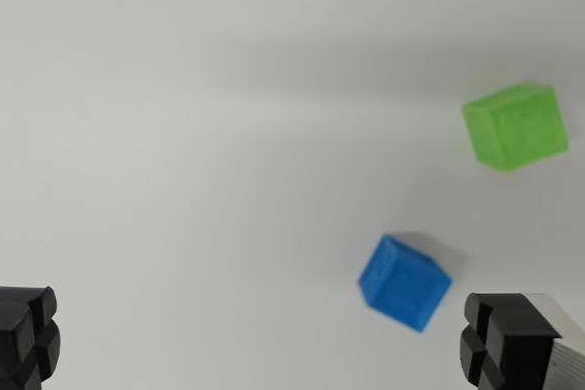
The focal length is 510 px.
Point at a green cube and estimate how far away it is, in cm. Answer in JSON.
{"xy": [515, 126], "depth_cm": 41.3}
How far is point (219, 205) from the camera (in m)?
0.476
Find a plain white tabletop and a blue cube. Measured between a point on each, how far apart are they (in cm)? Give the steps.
Plain white tabletop: pixel (192, 126), depth ≈ 46.5 cm
Blue cube: pixel (404, 281), depth ≈ 43.6 cm
Gap across the image ≈ 22.8 cm
Depth gap = 46.5 - 43.6 = 2.9 cm
Total distance = sqrt(gap across the image^2 + depth gap^2) = sqrt(22.8^2 + 2.9^2) = 23.0 cm
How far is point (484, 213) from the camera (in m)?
0.476
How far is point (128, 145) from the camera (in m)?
0.468
